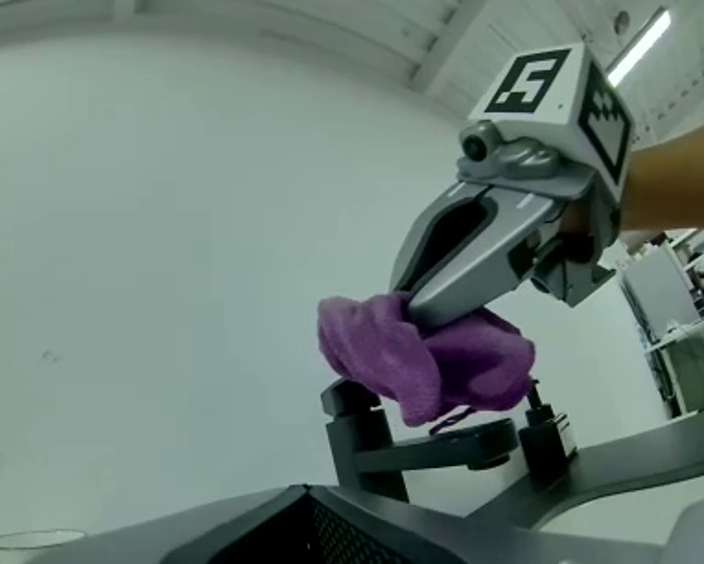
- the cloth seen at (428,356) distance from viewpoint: 14 centimeters.
